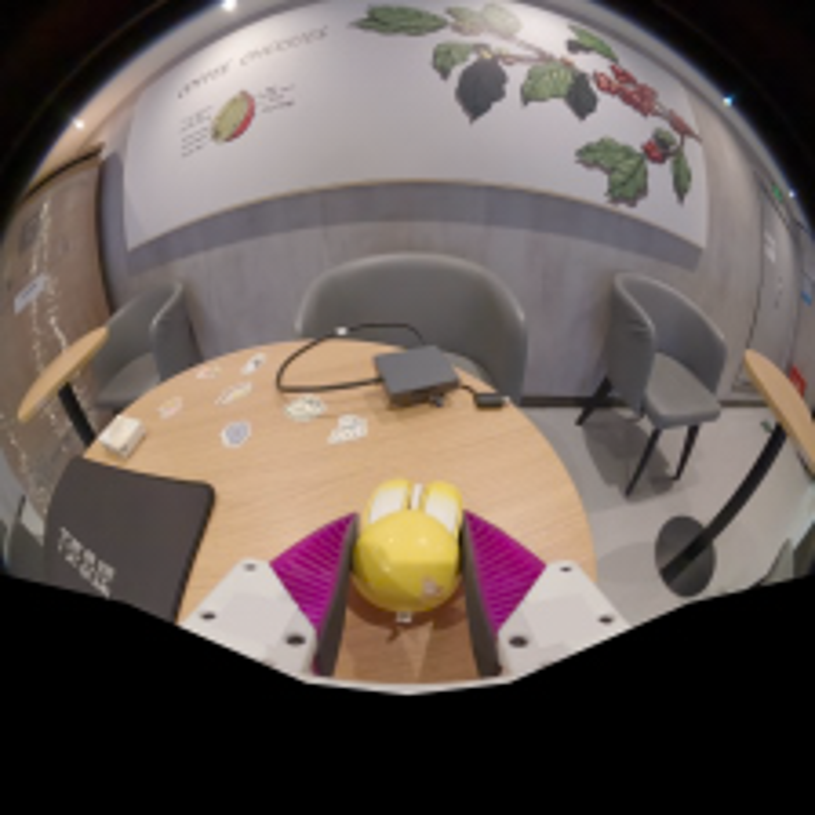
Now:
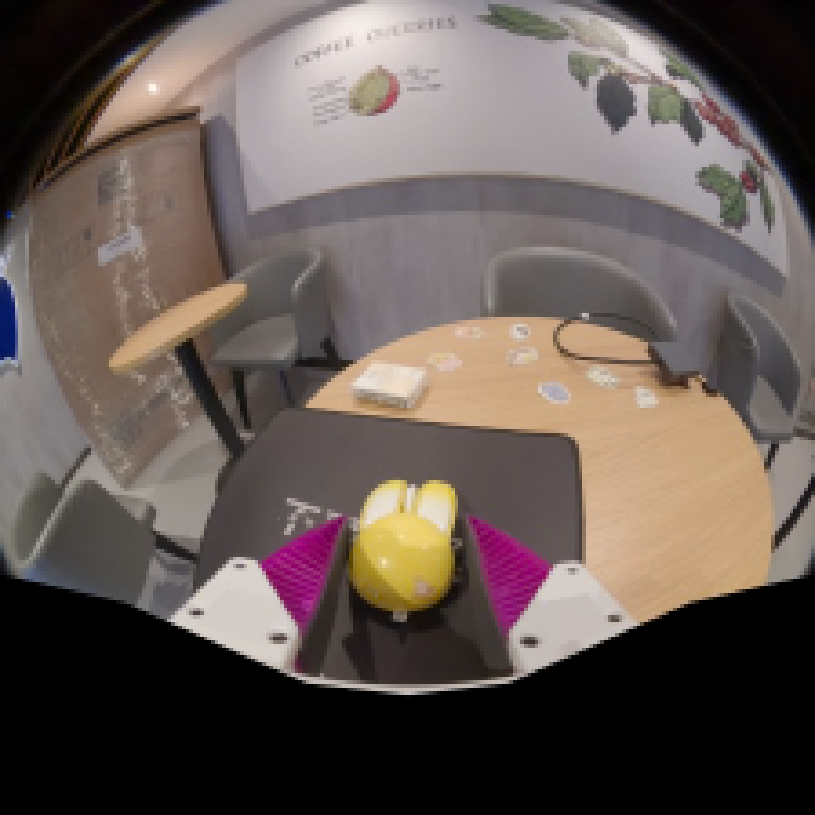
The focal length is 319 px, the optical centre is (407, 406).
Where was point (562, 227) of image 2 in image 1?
[408, 231]
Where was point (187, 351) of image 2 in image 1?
[70, 396]
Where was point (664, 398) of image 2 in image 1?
[381, 426]
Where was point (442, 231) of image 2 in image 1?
[288, 251]
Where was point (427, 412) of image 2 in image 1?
[134, 461]
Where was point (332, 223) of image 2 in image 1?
[193, 254]
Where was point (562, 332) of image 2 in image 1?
[298, 358]
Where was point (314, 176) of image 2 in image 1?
[178, 209]
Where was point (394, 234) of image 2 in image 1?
[245, 260]
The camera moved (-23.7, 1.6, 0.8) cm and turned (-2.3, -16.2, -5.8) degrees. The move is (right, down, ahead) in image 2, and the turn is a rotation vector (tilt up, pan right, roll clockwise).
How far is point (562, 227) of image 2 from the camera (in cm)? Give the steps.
Same point in image 1: (408, 231)
Lens distortion: too large to triangulate
Estimated depth ≈ 100.4 cm
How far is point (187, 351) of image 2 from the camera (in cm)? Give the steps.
Same point in image 1: (70, 396)
Lens distortion: too large to triangulate
Estimated depth ≈ 87.9 cm
